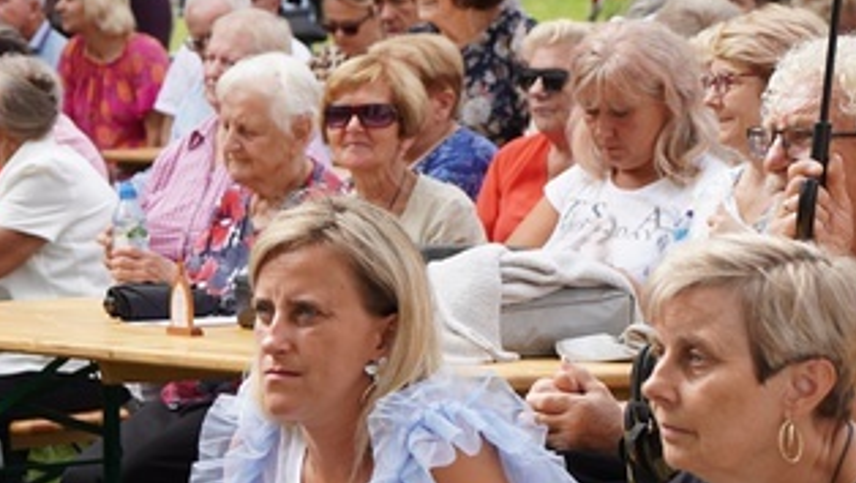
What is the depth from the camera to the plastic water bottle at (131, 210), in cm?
668.6
